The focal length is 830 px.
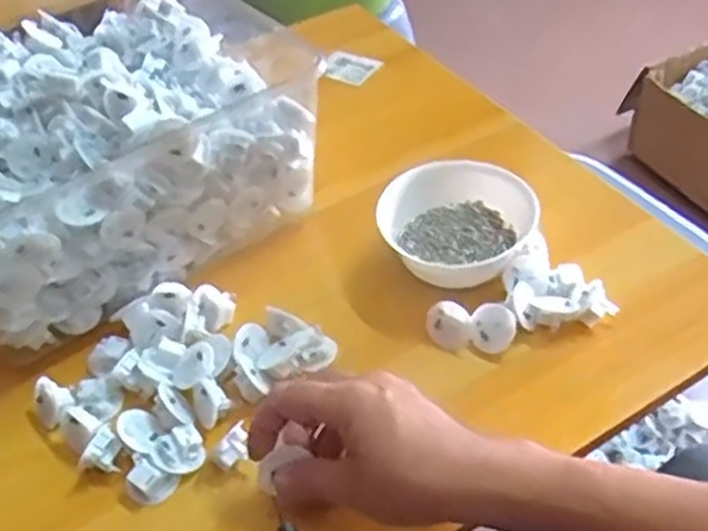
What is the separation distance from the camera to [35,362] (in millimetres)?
577

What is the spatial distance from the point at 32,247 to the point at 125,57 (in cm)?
23.8

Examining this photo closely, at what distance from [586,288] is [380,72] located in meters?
0.339

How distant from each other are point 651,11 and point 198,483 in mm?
1823

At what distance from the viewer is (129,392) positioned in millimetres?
554

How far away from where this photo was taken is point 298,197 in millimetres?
645

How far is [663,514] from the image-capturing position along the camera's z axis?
37.6 centimetres

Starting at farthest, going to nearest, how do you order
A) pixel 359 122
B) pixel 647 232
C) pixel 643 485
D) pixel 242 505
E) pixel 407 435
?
pixel 359 122
pixel 647 232
pixel 242 505
pixel 407 435
pixel 643 485

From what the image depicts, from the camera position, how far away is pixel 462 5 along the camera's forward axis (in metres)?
1.974

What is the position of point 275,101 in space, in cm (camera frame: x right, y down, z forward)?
(-5.7, -11.8, 60.1)

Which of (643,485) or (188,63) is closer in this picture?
(643,485)

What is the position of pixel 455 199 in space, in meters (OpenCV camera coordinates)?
(0.080, -0.052, 0.647)

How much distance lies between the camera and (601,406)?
54.1 centimetres

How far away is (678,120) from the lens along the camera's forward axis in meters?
1.260

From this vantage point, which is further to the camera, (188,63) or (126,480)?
(188,63)

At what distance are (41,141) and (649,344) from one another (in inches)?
17.86

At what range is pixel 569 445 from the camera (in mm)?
542

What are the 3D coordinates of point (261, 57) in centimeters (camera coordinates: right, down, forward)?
(-7.6, -17.0, 68.2)

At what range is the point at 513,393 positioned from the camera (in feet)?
1.823

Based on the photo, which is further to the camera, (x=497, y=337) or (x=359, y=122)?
(x=359, y=122)

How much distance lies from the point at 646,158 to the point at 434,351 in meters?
0.934

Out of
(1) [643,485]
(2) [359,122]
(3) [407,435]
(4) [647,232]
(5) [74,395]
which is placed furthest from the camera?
(2) [359,122]

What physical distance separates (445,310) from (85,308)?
0.247 metres
